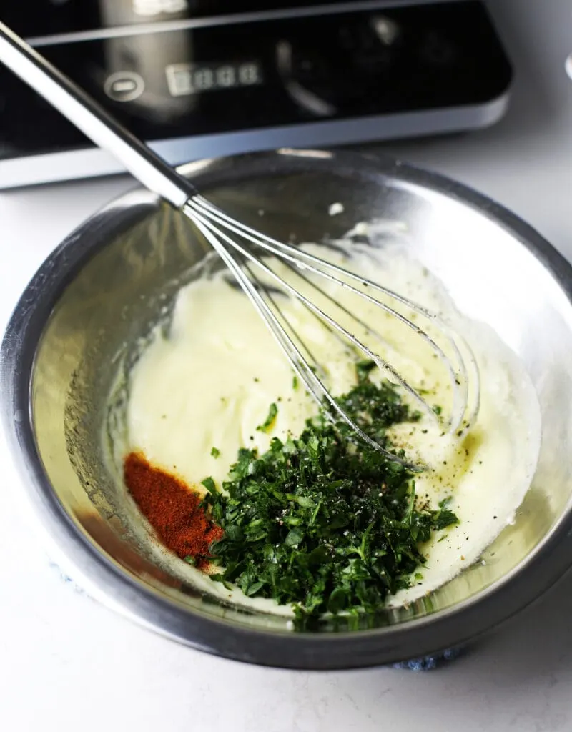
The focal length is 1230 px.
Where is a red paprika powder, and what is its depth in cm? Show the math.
Location: (171, 510)
Edge pixels: (127, 455), (209, 555)
Size in pixels = √((209 - 127)² + (555 - 455)²) = 129 px
Real size ≈ 4.8 cm
Distance from the camera = focal length × real size / size in pixels = 1230 × 4.8 / 129 = 45.8 cm
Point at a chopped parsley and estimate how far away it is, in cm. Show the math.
Location: (326, 513)
Edge pixels: (244, 592), (418, 417)
Size in pixels = √((418 - 244)² + (592 - 417)²) = 247 px
Real size ≈ 9.1 cm
Distance from the camera = focal length × real size / size in pixels = 1230 × 9.1 / 247 = 45.3 cm
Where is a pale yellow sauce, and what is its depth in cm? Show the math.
Location: (259, 374)
Edge pixels: (144, 354), (537, 450)
Size in pixels = √((537 - 144)² + (450 - 354)²) = 405 px
Real size ≈ 16.4 cm
Distance from the camera = focal length × real size / size in pixels = 1230 × 16.4 / 405 = 49.8 cm
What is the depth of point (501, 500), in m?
0.46
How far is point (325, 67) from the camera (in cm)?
56.2
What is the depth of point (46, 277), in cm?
47.4
